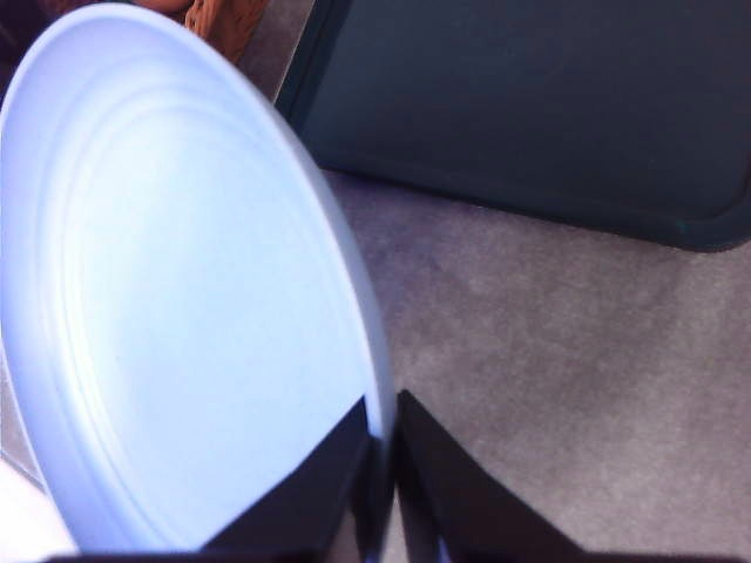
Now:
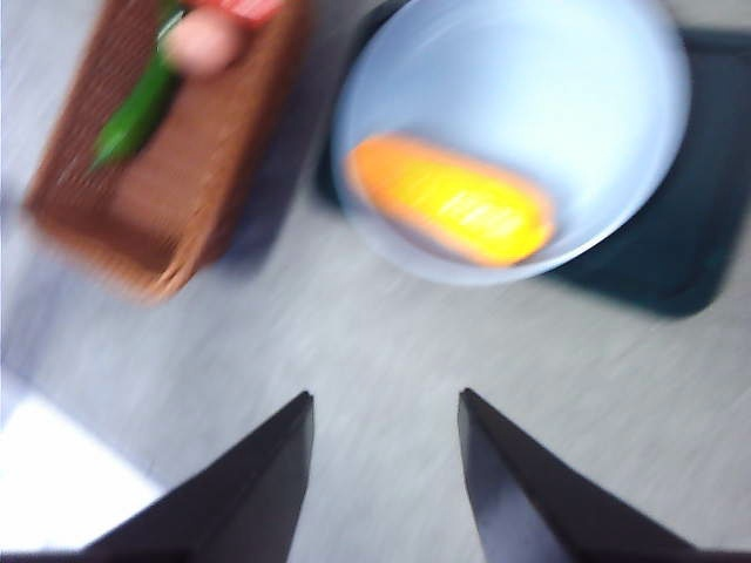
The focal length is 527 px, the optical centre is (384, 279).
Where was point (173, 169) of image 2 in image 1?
hidden
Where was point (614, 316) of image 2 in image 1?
[650, 252]
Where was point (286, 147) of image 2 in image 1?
hidden
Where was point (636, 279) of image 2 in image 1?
[677, 203]
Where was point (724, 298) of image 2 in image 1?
out of view
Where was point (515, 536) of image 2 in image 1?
on the gripper
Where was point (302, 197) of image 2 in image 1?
hidden
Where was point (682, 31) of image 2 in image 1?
out of view
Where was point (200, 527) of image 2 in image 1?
on the gripper
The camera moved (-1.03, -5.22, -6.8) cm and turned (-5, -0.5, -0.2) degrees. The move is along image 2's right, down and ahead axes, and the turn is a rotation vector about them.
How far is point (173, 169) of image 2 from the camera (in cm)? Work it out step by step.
Match in image 1: hidden, so can't triangulate
Estimated depth ≈ 45.4 cm
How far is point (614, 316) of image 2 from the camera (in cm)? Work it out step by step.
Match in image 1: (650, 252)
Lens distortion: small
Without the rotation = (650, 252) rotated by (5, 0.5, 0.2) degrees = (658, 206)
Shift in y = 206 - 316 = -110 px
Pixels from centre = 206 - 279 = -73 px
Depth = (focal length × move down - pixels from centre × move ahead) / shift = (527 × (-5.22) - (-73) × (-6.8)) / (-110) = (-2750.94 - 496.4) / (-110) = -3247.34 / (-110) = 29.5 cm
